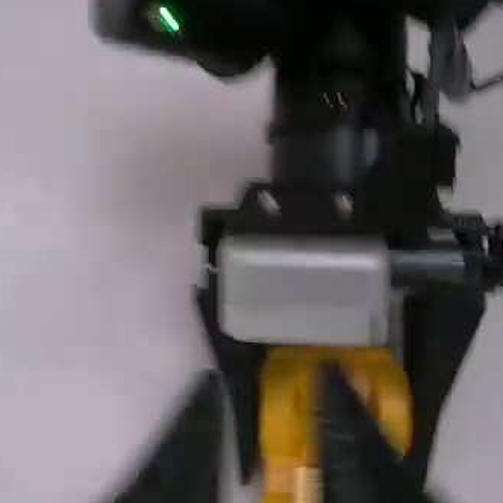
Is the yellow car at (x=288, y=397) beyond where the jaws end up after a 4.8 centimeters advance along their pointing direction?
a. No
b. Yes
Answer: b
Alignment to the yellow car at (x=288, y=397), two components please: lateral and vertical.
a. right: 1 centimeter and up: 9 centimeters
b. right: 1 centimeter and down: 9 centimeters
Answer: b
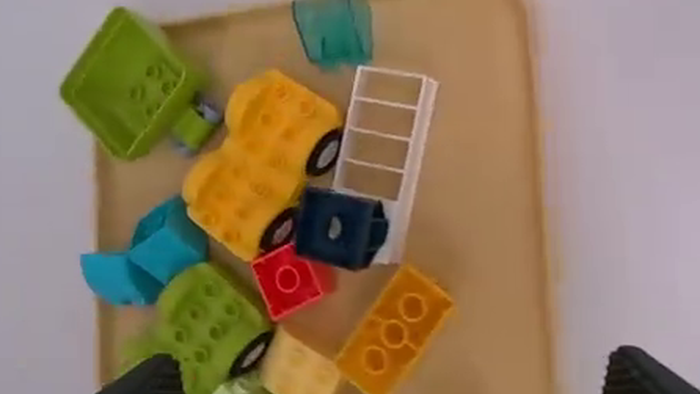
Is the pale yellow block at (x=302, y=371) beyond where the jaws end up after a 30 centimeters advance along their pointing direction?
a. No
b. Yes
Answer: a
